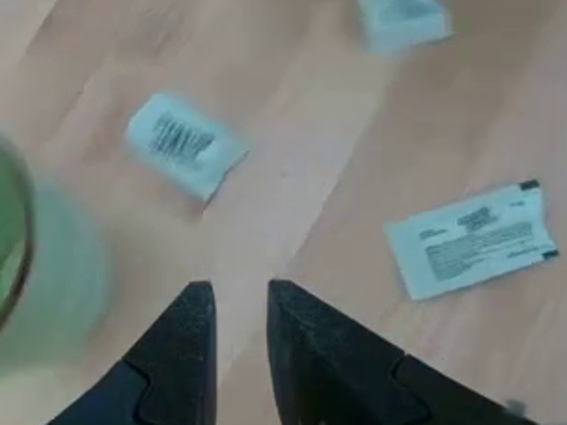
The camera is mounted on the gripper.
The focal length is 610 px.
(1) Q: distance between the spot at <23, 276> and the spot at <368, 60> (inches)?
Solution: around 7.4 inches
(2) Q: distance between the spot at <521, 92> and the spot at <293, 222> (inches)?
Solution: around 4.4 inches
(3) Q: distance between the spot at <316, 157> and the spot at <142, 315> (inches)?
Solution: around 4.2 inches
